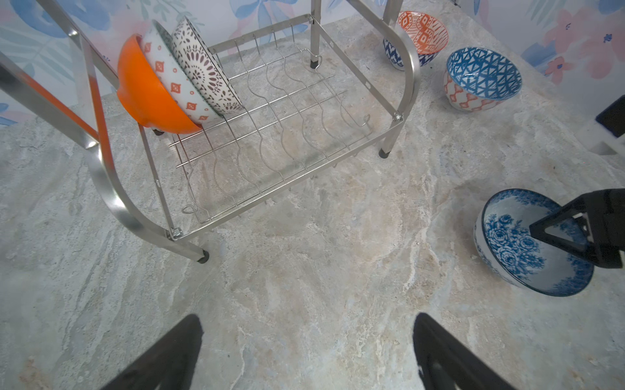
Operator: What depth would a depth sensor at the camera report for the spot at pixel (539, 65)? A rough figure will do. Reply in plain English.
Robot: In this image, the depth of the spot at pixel (539, 65) is roughly 49cm.
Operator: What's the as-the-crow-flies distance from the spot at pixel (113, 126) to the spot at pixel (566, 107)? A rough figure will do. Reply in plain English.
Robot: The distance of the spot at pixel (113, 126) from the spot at pixel (566, 107) is about 82cm.
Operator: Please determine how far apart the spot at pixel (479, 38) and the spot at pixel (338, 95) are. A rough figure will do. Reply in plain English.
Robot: The vector from the spot at pixel (479, 38) to the spot at pixel (338, 95) has a length of 36cm.
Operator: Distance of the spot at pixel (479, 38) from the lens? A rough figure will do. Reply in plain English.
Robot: The distance between the lens and the spot at pixel (479, 38) is 48cm.
